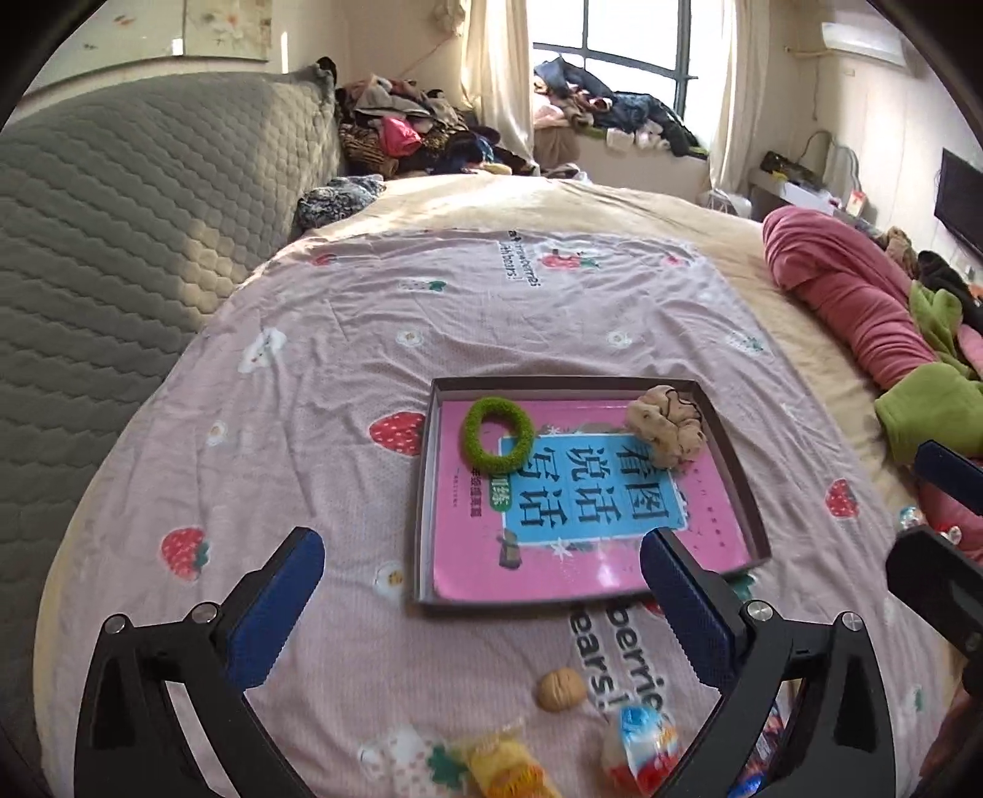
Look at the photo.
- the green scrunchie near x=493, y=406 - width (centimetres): 6.8
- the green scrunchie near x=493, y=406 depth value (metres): 0.376
